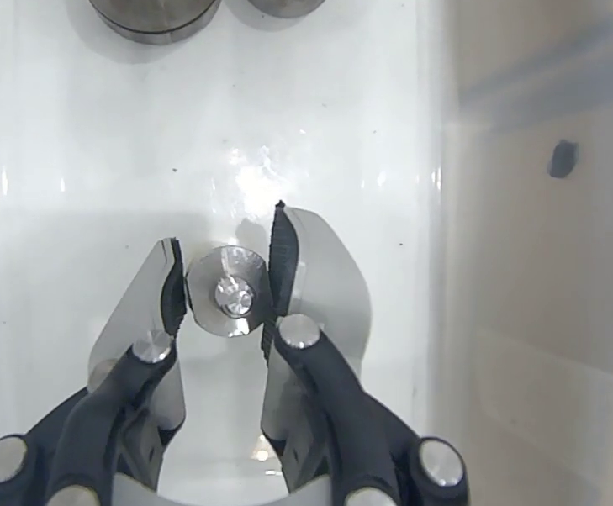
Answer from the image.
Query: how far away is the small stud near (229, 303) from the camera in this shot
Tell me briefly.
Result: 11.3 cm, roughly.
Query: Quick one: depth of the spot at pixel (439, 376)? Tell me briefly.
Result: 17.1 cm or so.
Query: Does the spot at pixel (240, 424) lie beyond 7.9 cm of the camera?
Result: Yes.
Query: the depth at the spot at pixel (226, 121)? Tell me briefly.
Result: About 14.8 cm from the camera.
Query: So how far away from us is the spot at pixel (460, 58) in this picture? Tell me briefly.
Result: 15.3 cm, roughly.
